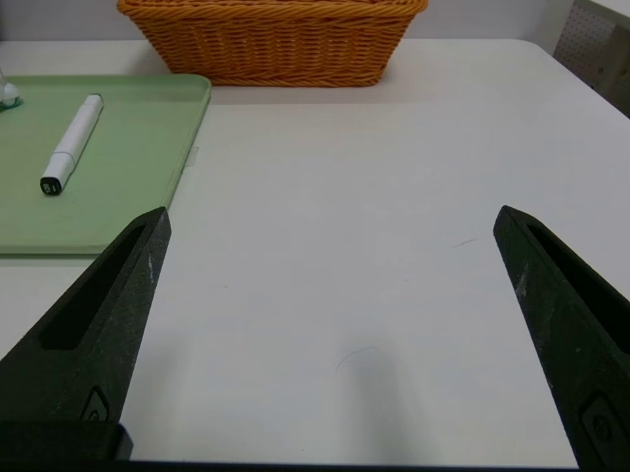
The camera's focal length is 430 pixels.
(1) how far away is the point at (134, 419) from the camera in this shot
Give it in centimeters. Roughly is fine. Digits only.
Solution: 18
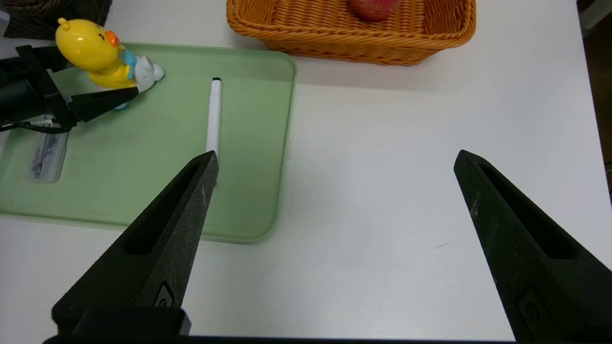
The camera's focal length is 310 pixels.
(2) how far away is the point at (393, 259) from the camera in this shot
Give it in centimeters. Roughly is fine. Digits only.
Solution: 36
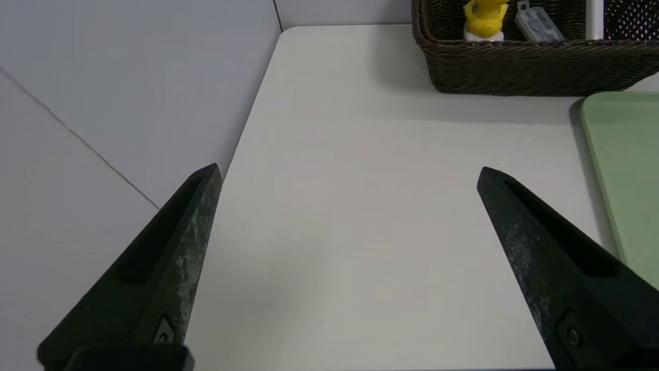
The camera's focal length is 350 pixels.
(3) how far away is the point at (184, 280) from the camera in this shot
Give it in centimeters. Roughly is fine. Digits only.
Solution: 9
